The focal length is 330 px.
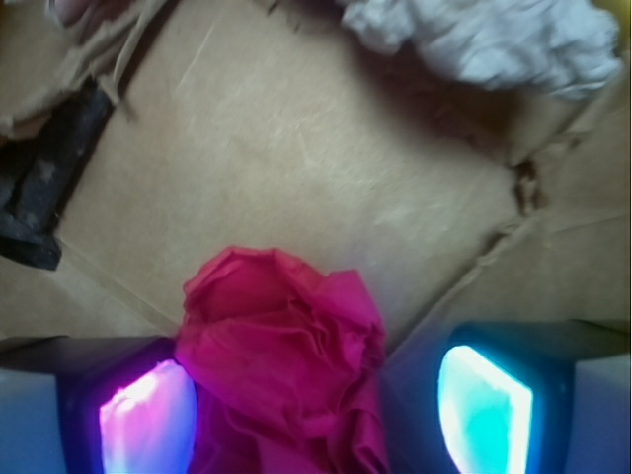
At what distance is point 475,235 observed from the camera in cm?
8.2

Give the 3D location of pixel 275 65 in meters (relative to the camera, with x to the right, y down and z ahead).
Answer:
(-0.007, -0.046, 0.084)

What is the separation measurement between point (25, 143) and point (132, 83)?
3.3 centimetres

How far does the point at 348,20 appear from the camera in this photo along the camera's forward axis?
6.6 centimetres

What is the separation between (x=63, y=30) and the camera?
0.088 metres

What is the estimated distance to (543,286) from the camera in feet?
0.264

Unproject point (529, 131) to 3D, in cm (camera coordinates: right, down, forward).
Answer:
(5.6, -2.7, 7.6)

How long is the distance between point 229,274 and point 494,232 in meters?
0.067

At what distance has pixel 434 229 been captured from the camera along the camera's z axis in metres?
0.083

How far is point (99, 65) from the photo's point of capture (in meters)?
0.079

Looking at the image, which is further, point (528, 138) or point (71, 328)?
point (71, 328)

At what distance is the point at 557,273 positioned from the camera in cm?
8.0

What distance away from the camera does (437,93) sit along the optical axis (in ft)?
0.261

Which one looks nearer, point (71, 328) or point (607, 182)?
point (607, 182)

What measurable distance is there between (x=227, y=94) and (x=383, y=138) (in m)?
0.043

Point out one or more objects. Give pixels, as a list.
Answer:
- red paper (287, 346)
